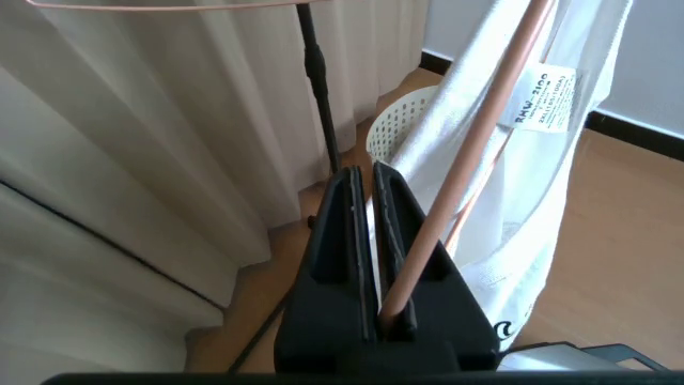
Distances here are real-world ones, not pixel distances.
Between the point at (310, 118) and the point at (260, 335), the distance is 73.1 cm.
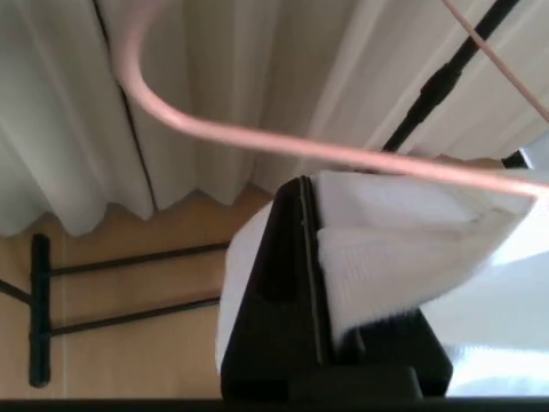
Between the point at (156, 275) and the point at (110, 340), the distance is 21.3 cm.
